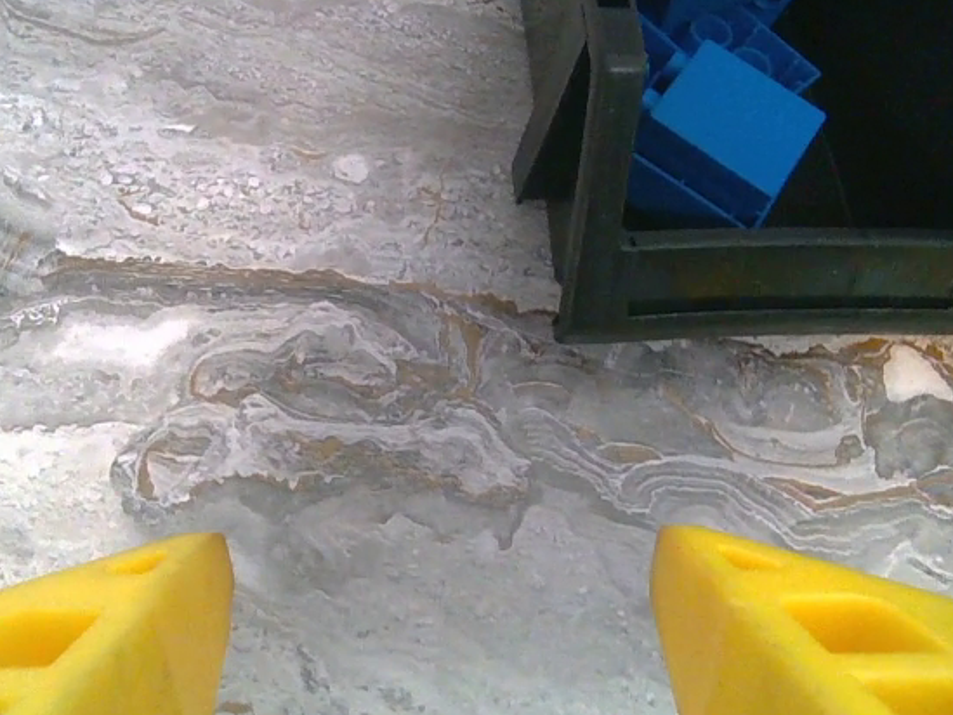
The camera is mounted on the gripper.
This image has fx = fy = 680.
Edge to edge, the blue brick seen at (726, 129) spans 0.038 metres.
